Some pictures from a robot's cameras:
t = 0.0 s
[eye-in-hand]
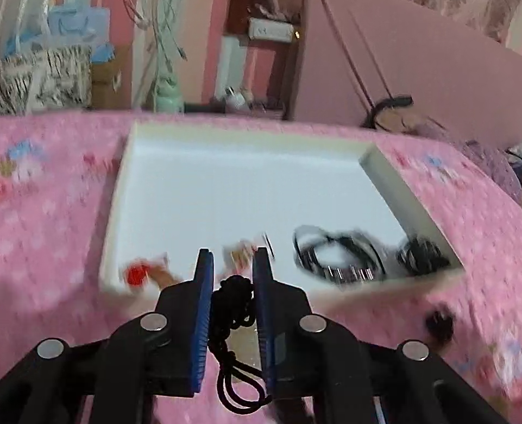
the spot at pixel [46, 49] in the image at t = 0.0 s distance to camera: 52.9cm
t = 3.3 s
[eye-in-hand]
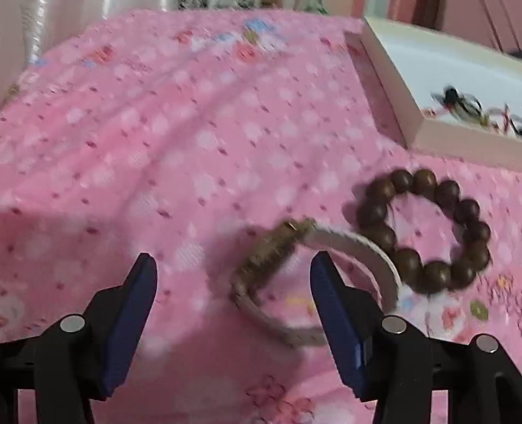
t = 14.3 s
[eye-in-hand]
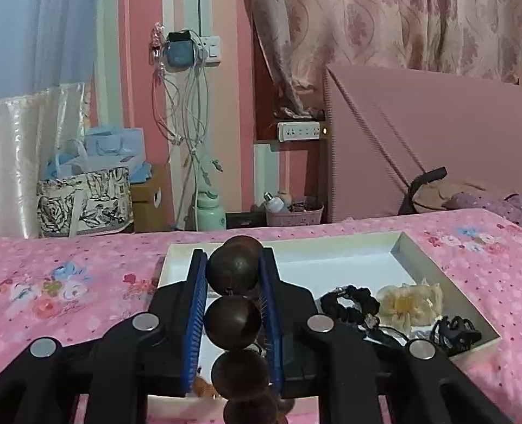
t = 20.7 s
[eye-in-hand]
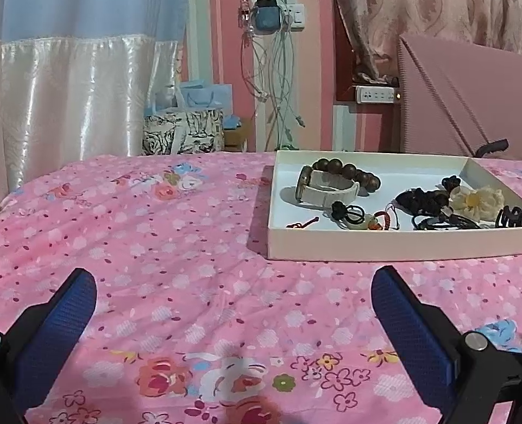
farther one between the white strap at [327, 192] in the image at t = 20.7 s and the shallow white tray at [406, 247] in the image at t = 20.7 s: The white strap
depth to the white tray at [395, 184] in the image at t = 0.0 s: 40.5cm
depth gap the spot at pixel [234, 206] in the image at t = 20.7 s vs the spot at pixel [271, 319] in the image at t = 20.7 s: 16.7cm
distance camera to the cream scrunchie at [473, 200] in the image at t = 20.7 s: 36.4cm
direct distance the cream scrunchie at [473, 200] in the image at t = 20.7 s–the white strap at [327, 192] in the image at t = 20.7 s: 19.4cm
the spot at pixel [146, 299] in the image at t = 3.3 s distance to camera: 10.1cm
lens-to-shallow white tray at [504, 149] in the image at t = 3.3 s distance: 23.0cm
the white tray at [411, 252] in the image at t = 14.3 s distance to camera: 43.0cm
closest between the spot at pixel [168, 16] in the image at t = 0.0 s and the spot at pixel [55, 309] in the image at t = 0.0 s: The spot at pixel [55, 309] in the image at t = 0.0 s
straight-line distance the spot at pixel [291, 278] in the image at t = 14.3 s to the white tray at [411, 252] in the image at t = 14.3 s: 17.1cm
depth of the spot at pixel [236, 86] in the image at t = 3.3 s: 27.1cm
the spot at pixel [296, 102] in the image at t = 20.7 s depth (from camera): 115.6cm
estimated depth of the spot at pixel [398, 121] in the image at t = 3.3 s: 26.8cm
